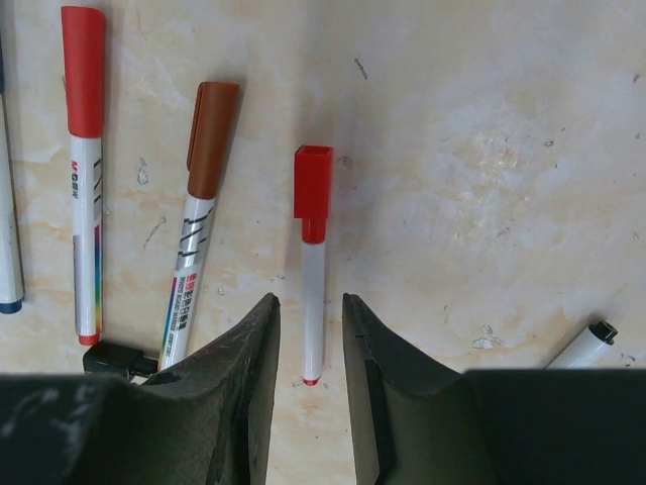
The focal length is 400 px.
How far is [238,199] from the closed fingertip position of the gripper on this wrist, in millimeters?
48

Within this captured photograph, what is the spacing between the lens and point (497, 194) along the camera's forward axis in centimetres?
13.9

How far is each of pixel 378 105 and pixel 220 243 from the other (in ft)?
0.27

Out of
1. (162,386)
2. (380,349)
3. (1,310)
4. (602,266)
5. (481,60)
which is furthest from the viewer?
(1,310)

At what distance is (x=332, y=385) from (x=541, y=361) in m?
0.09

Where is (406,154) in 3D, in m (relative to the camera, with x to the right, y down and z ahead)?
(0.029, -0.032, 0.137)

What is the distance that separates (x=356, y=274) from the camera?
6.28 inches

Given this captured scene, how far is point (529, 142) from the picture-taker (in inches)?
5.14

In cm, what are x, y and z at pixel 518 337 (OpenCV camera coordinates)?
(8.1, 3.8, 16.2)

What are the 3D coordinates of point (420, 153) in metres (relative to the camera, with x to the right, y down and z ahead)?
(0.034, -0.032, 0.136)

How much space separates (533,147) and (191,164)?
0.12m

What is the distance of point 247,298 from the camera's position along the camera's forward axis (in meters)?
0.17

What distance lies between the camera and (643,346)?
0.16m

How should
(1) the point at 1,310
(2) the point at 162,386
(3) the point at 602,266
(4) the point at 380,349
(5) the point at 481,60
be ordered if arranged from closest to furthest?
1. (2) the point at 162,386
2. (4) the point at 380,349
3. (5) the point at 481,60
4. (3) the point at 602,266
5. (1) the point at 1,310

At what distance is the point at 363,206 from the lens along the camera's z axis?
147 mm

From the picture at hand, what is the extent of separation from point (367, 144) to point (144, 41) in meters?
0.08

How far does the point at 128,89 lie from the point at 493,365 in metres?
0.18

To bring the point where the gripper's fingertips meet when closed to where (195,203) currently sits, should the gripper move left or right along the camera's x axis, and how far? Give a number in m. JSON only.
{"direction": "left", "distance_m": 0.043}

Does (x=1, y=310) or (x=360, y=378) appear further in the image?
(x=1, y=310)

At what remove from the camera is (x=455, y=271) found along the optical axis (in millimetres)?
153

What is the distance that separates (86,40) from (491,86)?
13.0 centimetres

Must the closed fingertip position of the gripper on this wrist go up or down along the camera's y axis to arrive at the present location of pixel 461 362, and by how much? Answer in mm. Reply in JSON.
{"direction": "down", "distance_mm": 30}

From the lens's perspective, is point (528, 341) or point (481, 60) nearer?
point (481, 60)

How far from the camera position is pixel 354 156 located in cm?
14.0

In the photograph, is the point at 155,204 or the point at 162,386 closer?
the point at 162,386

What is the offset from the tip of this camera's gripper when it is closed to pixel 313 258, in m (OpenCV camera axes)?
(0.000, -0.015, 0.001)

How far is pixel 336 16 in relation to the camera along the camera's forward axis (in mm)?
122
